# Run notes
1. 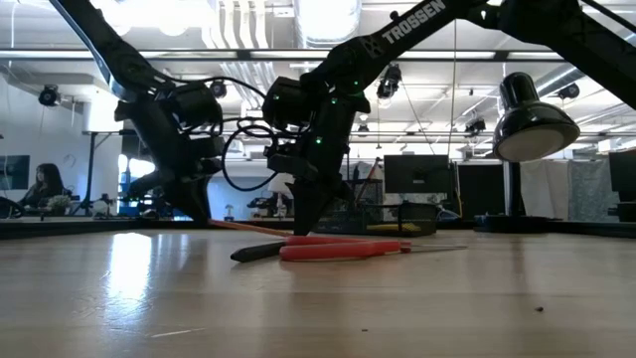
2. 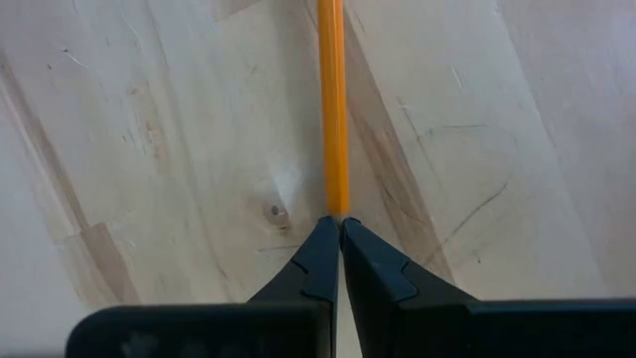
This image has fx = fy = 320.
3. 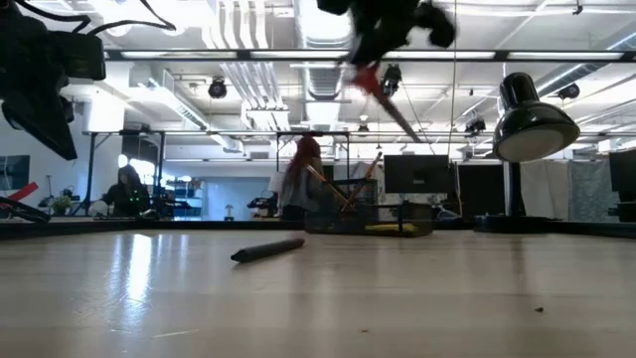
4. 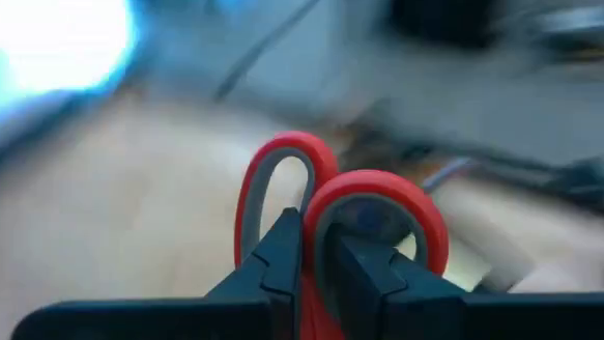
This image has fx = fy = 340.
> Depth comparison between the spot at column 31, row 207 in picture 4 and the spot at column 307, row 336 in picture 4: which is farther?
the spot at column 31, row 207 in picture 4
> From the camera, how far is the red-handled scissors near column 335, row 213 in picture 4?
3.6 inches
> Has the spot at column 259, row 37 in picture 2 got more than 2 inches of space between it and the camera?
yes
